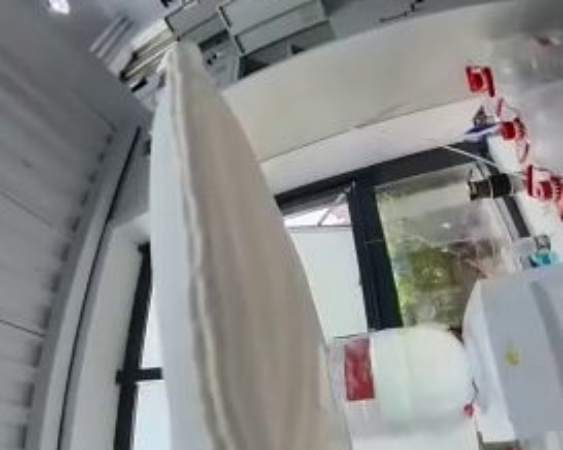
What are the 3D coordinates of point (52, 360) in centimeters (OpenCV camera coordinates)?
(-122.2, 65.4, 127.5)

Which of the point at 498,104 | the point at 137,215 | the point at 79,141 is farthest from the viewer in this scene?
the point at 79,141

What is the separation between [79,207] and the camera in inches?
78.51

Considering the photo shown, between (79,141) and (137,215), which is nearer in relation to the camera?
(137,215)

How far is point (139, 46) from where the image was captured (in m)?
6.336

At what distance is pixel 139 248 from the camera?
2.038 m

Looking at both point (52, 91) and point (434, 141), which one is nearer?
point (434, 141)

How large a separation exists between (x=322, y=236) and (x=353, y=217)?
0.308 m

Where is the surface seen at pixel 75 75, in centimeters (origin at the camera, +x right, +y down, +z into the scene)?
(-156.7, -126.4, 214.9)

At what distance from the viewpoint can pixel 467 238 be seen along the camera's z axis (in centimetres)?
165.5

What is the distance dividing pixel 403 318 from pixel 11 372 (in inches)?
76.71

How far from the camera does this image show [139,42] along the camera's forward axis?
20.607 feet

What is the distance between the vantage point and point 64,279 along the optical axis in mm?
1621

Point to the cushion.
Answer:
[219,327]

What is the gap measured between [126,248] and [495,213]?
2147 millimetres

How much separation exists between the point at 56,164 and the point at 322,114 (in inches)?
71.31

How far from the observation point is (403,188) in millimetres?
1669

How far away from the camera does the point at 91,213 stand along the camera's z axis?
1921 mm
